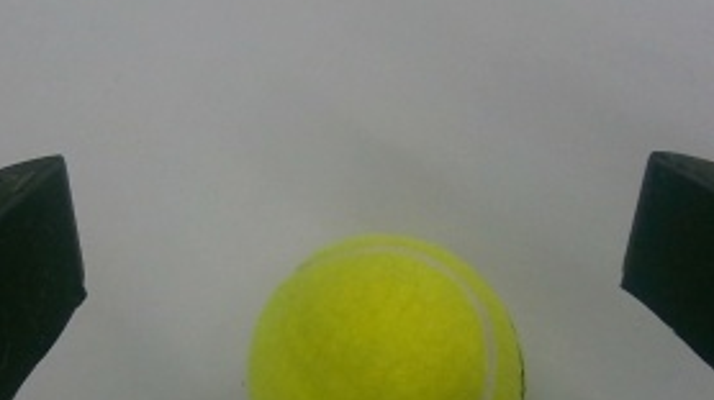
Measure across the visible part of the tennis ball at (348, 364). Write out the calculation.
True size ~ 6.0 cm
Edge pixels: (247, 364), (522, 364)
Apparent size = 522 - 247 = 275 px
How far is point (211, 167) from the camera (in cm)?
21.0
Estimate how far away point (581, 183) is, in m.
0.180
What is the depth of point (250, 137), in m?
0.212
